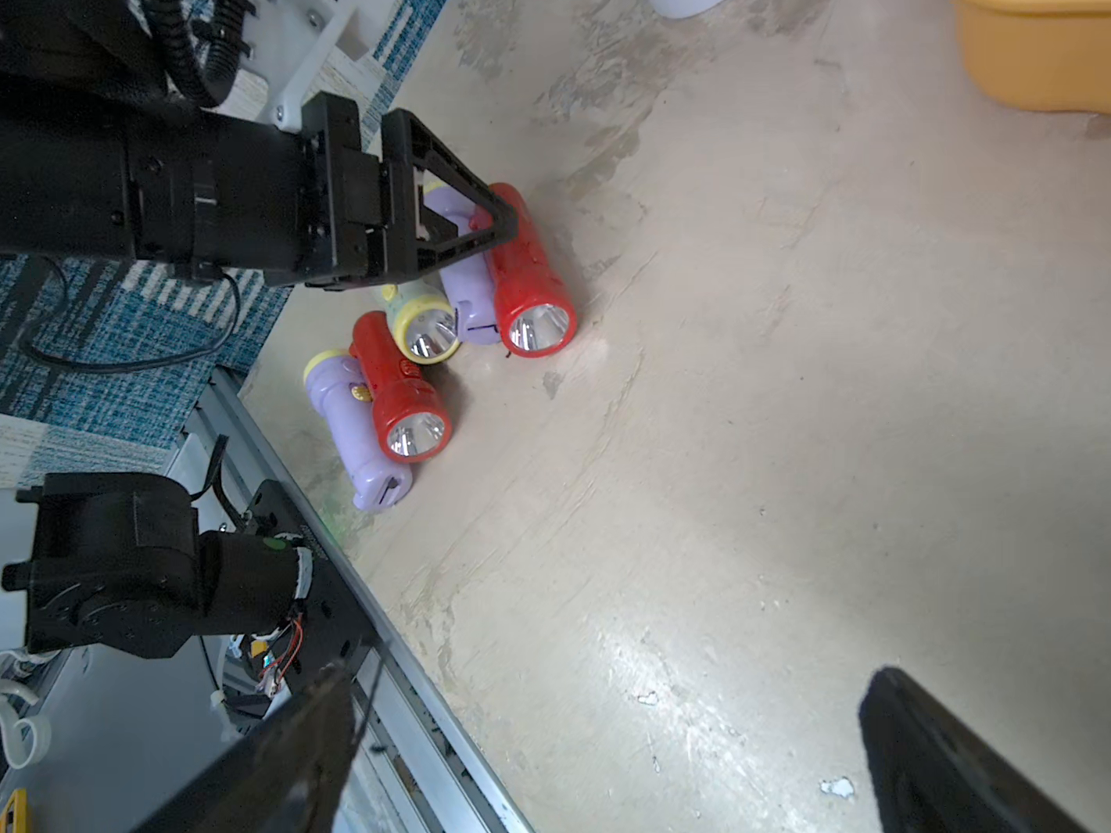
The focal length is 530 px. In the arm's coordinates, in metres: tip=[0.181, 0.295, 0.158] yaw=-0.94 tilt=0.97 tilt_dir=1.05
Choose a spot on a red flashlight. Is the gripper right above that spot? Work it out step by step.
Red flashlight: pixel (413, 428)
Where the gripper would land: (803, 669)
Offset right in the image ~ -0.219 m
Offset up in the image ~ 0.126 m
Image right, in the arm's axes = (cos(yaw), sin(yaw)) = (cos(-0.94), sin(-0.94)) = (0.590, -0.808)
Image up, in the arm's axes = (-sin(yaw), cos(yaw)) = (0.808, 0.590)
Move = offset right * image right + offset up * image up = -0.219 * (0.590, -0.808) + 0.126 * (0.808, 0.590) = (-0.027, 0.251) m
Goal = tip + move = (0.181, 0.295) + (-0.027, 0.251) = (0.154, 0.546) m
Distance to move = sqrt((-0.027)**2 + 0.251**2) = 0.252 m
Lined up (within 0.02 m)? 0.252 >= 0.02, so no
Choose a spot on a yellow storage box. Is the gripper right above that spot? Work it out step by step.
Yellow storage box: pixel (1054, 24)
Where the gripper would land: (803, 669)
Offset right in the image ~ 0.121 m
Offset up in the image ~ 0.190 m
Image right, in the arm's axes = (cos(yaw), sin(yaw)) = (cos(-0.94), sin(-0.94)) = (0.590, -0.808)
Image up, in the arm's axes = (-sin(yaw), cos(yaw)) = (0.808, 0.590)
Move = offset right * image right + offset up * image up = 0.121 * (0.590, -0.808) + 0.190 * (0.808, 0.590) = (0.225, 0.014) m
Goal = tip + move = (0.181, 0.295) + (0.225, 0.014) = (0.406, 0.309) m
Distance to move = sqrt(0.225**2 + 0.014**2) = 0.225 m
Lined up (within 0.02 m)? 0.225 >= 0.02, so no
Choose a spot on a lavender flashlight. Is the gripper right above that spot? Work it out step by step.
Lavender flashlight: pixel (335, 382)
Where the gripper would land: (803, 669)
Offset right in the image ~ -0.302 m
Offset up in the image ~ 0.171 m
Image right, in the arm's axes = (cos(yaw), sin(yaw)) = (cos(-0.94), sin(-0.94)) = (0.590, -0.808)
Image up, in the arm's axes = (-sin(yaw), cos(yaw)) = (0.808, 0.590)
Move = offset right * image right + offset up * image up = -0.302 * (0.590, -0.808) + 0.171 * (0.808, 0.590) = (-0.040, 0.345) m
Goal = tip + move = (0.181, 0.295) + (-0.040, 0.345) = (0.141, 0.640) m
Distance to move = sqrt((-0.040)**2 + 0.345**2) = 0.347 m
Lined up (within 0.02 m)? 0.347 >= 0.02, so no
